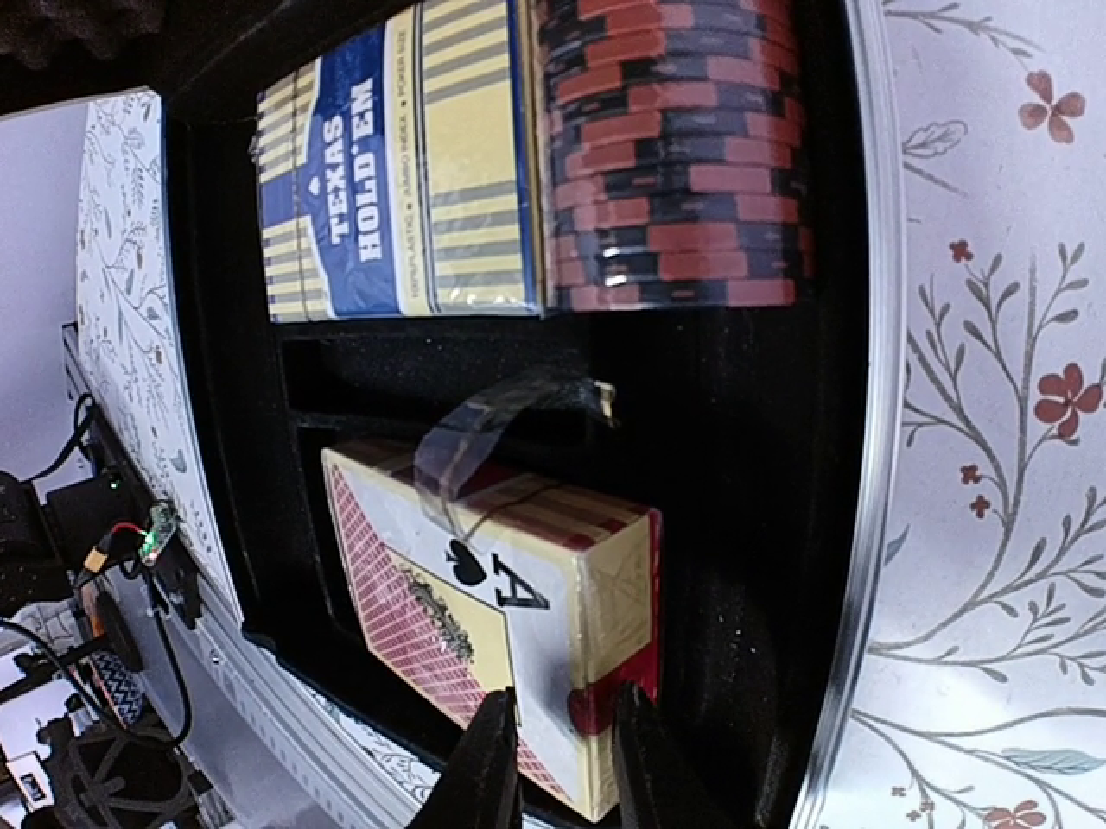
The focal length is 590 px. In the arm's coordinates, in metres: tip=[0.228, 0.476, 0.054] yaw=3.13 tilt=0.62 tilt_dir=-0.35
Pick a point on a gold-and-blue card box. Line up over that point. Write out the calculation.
Gold-and-blue card box: at (408, 166)
Where the gripper would land: (571, 704)
Error right in the image ≈ -0.043 m
Error up in the image ≈ 0.095 m
Image right, in the arm's axes = (cos(yaw), sin(yaw)) = (cos(3.13), sin(3.13)) = (-1.000, 0.012)
Image up, in the arm's axes = (-sin(yaw), cos(yaw)) = (-0.012, -1.000)
Move = error right × image right + error up × image up = -0.043 × (-1.000, 0.012) + 0.095 × (-0.012, -1.000) = (0.042, -0.096) m
New position = tip + move = (0.228, 0.476) + (0.042, -0.096) = (0.270, 0.380) m
Distance to move = √(0.042² + (-0.096)²) = 0.105 m
Lined up to begin with (within 0.02 m)? 0.105 ≥ 0.02, so no
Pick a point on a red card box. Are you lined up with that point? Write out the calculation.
Red card box: at (502, 622)
Where the gripper would land: (571, 704)
Error right in the image ≈ -0.016 m
Error up in the image ≈ 0.011 m
Image right, in the arm's axes = (cos(yaw), sin(yaw)) = (cos(3.13), sin(3.13)) = (-1.000, 0.012)
Image up, in the arm's axes = (-sin(yaw), cos(yaw)) = (-0.012, -1.000)
Move = error right × image right + error up × image up = -0.016 × (-1.000, 0.012) + 0.011 × (-0.012, -1.000) = (0.016, -0.011) m
New position = tip + move = (0.228, 0.476) + (0.016, -0.011) = (0.244, 0.465) m
Distance to move = √(0.016² + (-0.011)²) = 0.019 m
Lined up (within 0.02 m)? 0.019 < 0.02, so yes
